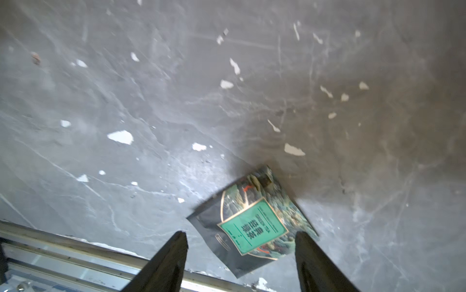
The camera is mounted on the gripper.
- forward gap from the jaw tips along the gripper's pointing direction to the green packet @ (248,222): 3.9 cm
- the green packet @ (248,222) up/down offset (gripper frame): 3.2 cm down
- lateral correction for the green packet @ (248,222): 0.8 cm to the right
